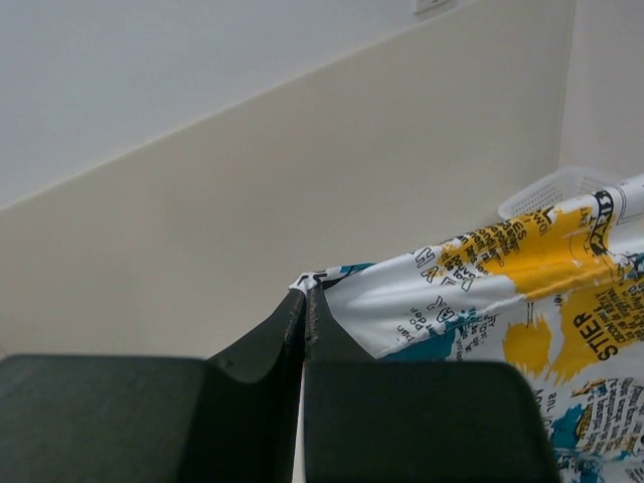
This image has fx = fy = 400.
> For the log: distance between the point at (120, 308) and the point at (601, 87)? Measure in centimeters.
104.0 cm.
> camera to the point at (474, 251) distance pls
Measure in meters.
0.165 m.
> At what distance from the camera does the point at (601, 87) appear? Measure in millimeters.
843 mm.
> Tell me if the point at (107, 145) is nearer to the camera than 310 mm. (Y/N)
N.
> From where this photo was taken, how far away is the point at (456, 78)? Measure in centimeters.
73.0 cm.
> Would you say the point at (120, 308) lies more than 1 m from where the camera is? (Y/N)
N.
